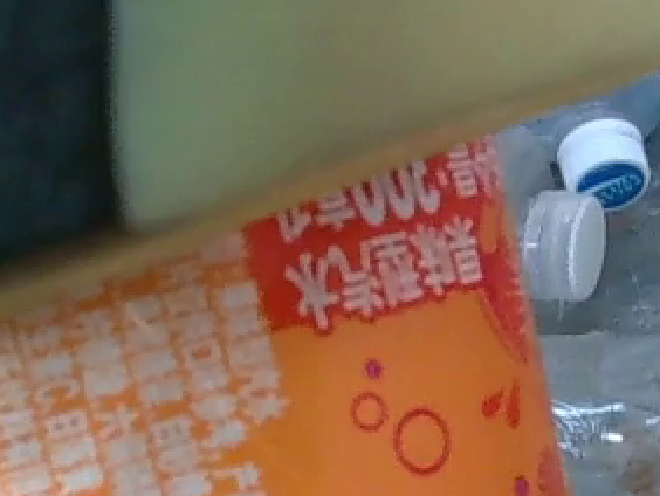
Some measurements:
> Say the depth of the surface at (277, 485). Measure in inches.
The camera sees the surface at (277, 485) at a depth of 2 in.
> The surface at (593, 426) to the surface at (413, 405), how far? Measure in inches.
Between the surface at (593, 426) and the surface at (413, 405), the distance is 10 in.
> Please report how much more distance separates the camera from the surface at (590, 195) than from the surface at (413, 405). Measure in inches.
Along the optical axis, the surface at (590, 195) is offset behind the surface at (413, 405) by 11 in.
